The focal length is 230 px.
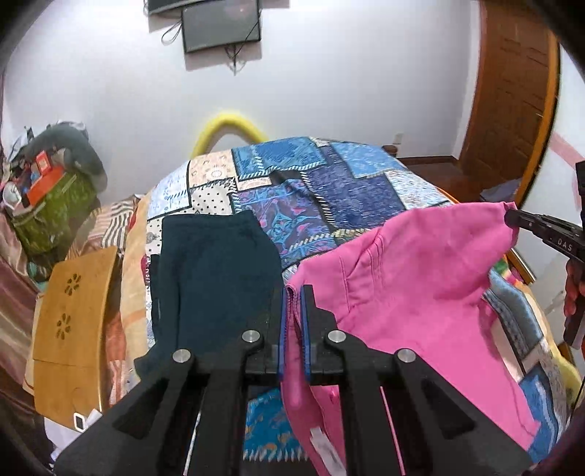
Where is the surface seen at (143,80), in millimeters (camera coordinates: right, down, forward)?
(-827, -856, 799)

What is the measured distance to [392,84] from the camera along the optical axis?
1.220 m

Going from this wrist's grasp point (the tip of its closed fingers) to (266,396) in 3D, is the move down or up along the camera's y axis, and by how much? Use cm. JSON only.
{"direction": "down", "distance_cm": 17.3}

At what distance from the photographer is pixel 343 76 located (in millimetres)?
1130

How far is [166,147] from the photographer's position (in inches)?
44.53

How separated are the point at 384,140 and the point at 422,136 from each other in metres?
0.453

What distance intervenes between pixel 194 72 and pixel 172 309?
1213 mm

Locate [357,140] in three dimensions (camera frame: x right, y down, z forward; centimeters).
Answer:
(46.8, -69.8, 149.1)

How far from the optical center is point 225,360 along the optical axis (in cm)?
6.3

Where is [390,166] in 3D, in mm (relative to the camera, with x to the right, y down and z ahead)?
(268, -192, 562)

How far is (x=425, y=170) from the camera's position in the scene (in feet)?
5.620

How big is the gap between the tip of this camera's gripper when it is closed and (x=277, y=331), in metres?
0.052

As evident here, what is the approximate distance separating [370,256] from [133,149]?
148.0cm

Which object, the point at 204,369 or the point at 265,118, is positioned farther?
the point at 265,118

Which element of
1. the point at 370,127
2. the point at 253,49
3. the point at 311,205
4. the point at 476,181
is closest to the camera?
the point at 311,205

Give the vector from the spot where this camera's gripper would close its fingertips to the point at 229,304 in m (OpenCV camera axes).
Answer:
(-0.091, 0.064, 0.173)

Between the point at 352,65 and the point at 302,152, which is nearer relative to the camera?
the point at 302,152

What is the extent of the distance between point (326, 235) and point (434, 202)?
301mm

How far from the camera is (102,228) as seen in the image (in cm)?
59.2

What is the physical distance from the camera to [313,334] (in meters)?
0.077

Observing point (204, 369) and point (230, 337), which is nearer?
point (204, 369)

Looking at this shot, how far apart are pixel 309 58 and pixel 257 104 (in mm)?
426

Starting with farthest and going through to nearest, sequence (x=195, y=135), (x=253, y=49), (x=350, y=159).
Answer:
(x=195, y=135) → (x=253, y=49) → (x=350, y=159)

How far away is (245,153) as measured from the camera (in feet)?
1.992

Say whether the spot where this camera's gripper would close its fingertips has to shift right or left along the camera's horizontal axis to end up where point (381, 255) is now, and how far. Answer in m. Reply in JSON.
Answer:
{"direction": "right", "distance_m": 0.059}

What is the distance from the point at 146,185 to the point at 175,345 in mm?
1360

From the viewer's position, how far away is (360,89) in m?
1.217
